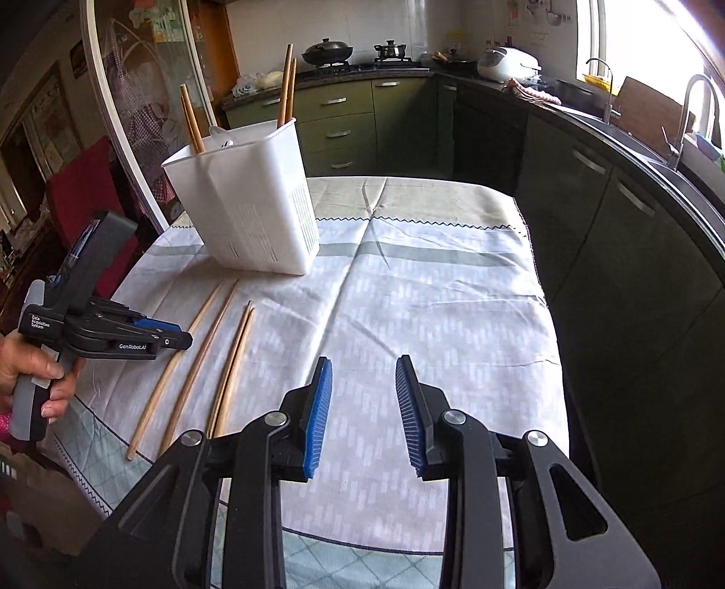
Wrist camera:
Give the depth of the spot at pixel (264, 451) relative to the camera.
0.063 meters
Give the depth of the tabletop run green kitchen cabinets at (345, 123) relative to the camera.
1.434 meters
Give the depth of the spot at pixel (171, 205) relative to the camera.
0.835 meters
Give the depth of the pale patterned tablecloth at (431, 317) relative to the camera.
0.247 meters
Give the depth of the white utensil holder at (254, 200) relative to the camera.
0.224 meters
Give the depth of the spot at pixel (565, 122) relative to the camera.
0.509 meters
